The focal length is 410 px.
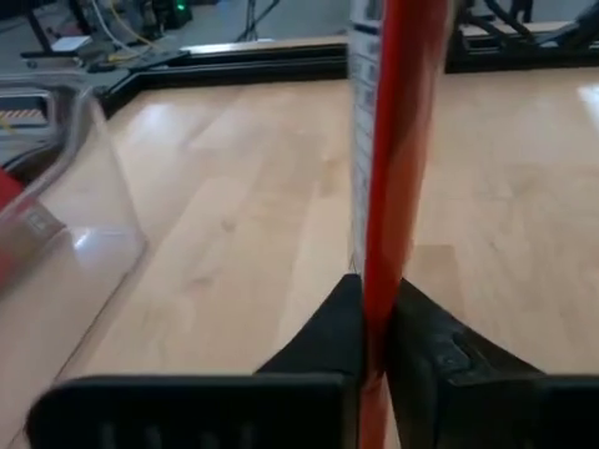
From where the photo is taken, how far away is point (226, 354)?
0.657 ft

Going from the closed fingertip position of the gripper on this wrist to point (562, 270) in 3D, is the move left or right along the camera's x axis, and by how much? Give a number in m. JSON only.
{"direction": "right", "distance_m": 0.123}

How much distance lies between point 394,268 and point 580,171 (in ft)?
0.872

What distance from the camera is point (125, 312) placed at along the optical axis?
233mm

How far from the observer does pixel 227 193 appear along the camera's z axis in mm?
313

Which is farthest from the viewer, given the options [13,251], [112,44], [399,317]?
[112,44]

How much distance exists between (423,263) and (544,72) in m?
0.323

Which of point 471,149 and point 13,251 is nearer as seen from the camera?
point 13,251

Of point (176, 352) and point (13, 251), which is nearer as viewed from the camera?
point (176, 352)

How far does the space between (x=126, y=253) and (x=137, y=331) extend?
6.9cm

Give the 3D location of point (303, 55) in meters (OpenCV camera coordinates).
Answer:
(0.007, -0.211, 0.507)

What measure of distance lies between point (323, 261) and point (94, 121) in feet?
0.485

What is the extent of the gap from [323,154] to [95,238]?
0.596 feet

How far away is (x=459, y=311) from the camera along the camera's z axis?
0.648 ft

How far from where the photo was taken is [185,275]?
0.251 metres

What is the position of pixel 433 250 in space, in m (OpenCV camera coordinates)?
(0.080, 0.015, 0.234)

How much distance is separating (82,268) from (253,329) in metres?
0.130

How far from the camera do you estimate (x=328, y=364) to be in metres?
0.061

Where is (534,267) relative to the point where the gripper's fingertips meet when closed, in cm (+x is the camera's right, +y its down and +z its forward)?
(11.0, 0.3, 10.3)

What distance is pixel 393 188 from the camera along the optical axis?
0.234 feet

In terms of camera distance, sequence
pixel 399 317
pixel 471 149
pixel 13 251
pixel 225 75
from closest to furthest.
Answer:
1. pixel 399 317
2. pixel 13 251
3. pixel 471 149
4. pixel 225 75

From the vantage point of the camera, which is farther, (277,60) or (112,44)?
(112,44)

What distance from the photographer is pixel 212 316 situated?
22.1 cm

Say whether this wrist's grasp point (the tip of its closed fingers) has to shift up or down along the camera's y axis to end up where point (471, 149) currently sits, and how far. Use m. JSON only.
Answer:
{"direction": "up", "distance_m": 0.081}

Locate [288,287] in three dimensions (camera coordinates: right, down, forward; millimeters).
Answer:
(-5, 35, 229)

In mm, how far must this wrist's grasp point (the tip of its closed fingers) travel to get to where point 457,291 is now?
118

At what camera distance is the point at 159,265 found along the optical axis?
0.855 ft
